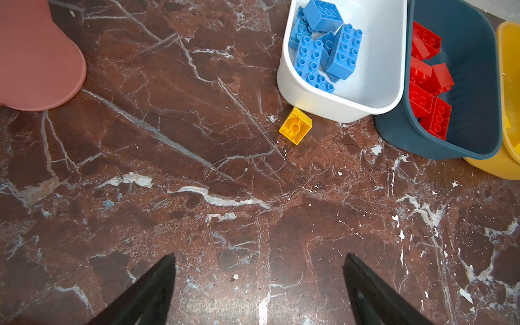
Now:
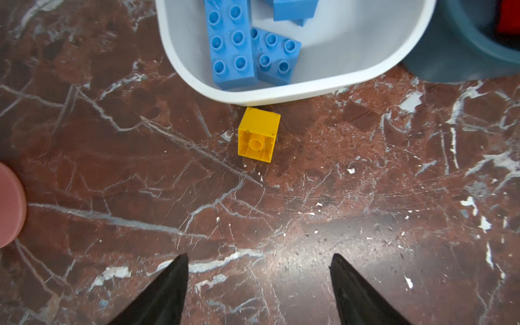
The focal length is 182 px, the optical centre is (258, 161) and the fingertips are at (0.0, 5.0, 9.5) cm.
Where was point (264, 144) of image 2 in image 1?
[299, 130]
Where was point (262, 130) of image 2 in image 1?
[305, 120]
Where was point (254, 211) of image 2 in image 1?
[274, 175]
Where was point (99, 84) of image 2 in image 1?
[197, 44]
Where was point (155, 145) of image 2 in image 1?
[221, 100]
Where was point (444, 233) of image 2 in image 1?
[382, 233]
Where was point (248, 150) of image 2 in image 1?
[287, 130]
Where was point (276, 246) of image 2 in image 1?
[280, 205]
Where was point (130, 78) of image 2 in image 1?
[221, 52]
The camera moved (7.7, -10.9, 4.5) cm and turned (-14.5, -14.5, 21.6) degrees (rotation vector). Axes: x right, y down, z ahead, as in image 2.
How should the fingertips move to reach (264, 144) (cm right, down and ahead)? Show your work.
In image 1: (299, 130)
Lens distortion: small
With the camera's turn undone = (299, 130) rotated by (14.5, 14.5, -21.6) degrees = (330, 49)
Shift in y = 49 - 144 = -95 px
Pixels from centre = 49 - 161 = -112 px
Depth = (focal length * move down - pixels from centre * move ahead) / shift = (182 * (-10.9) - (-112) * 4.5) / (-95) = (-1983.8 - (-504)) / (-95) = -1479.8 / (-95) = 15.6 cm
Right of the camera: about 0.5 cm
Down from the camera: about -1.3 cm
Offset = (right, down, depth) - fingertips = (0.5, -1.3, 15.6) - (0.0, 5.0, 9.5) = (0.5, -6.3, 6.1) cm
Would the fingertips close on that exact spot? no
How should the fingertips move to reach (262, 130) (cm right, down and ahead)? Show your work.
In image 1: (305, 120)
Lens distortion: small
With the camera's turn undone = (305, 120) rotated by (14.5, 14.5, -21.6) degrees = (333, 33)
Shift in y = 33 - 130 = -97 px
Pixels from centre = 33 - 161 = -128 px
Depth = (focal length * move down - pixels from centre * move ahead) / shift = (182 * (-10.9) - (-128) * 4.5) / (-97) = (-1983.8 - (-576)) / (-97) = -1407.8 / (-97) = 14.5 cm
Right of the camera: about 0.3 cm
Down from the camera: about -2.3 cm
Offset = (right, down, depth) - fingertips = (0.3, -2.3, 14.5) - (0.0, 5.0, 9.5) = (0.3, -7.3, 5.0) cm
Would the fingertips close on that exact spot? no
